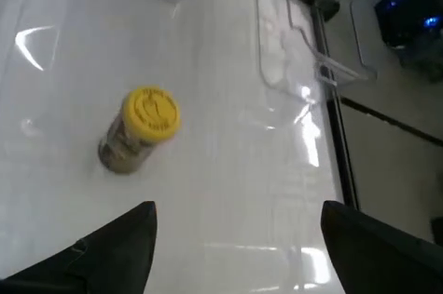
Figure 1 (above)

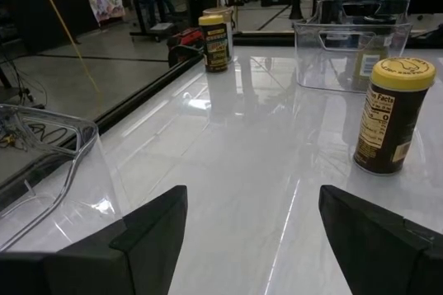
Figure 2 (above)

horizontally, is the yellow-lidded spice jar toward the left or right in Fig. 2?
Right.
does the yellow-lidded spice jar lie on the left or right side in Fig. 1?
Left.
